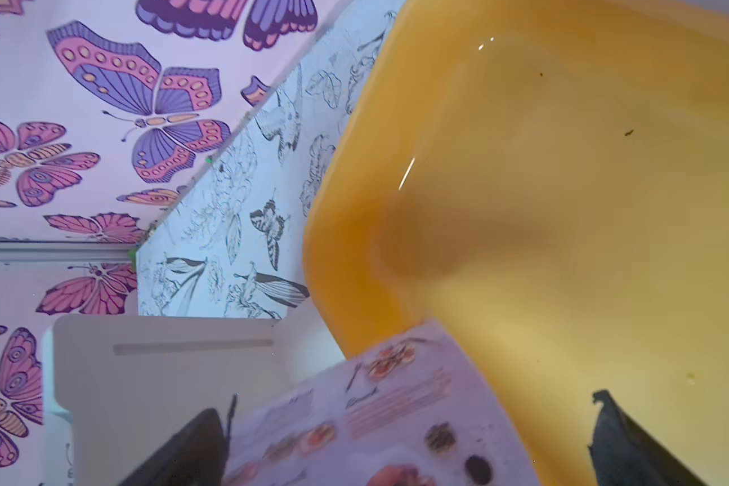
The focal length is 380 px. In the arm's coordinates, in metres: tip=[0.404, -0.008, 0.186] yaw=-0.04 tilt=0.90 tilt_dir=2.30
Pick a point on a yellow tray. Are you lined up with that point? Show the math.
Yellow tray: at (665, 222)
Spot straight below the gripper: (599, 340)
Gap right in the image: about 0.037 m
Gap up in the image: about 0.063 m
Image right, in the arm's axes = (cos(yaw), sin(yaw)) = (cos(-0.04), sin(-0.04)) = (0.999, -0.040)
Image up, in the arm's axes = (-sin(yaw), cos(yaw)) = (0.040, 0.999)
Move = gap right * image right + gap up * image up = 0.037 * (0.999, -0.040) + 0.063 * (0.040, 0.999) = (0.039, 0.061) m
Target = tip + move = (0.404, -0.008) + (0.039, 0.061) = (0.443, 0.053) m
Distance to move = sqrt(0.039^2 + 0.061^2) = 0.072 m
Lined up (within 0.02 m)? 0.072 >= 0.02, so no
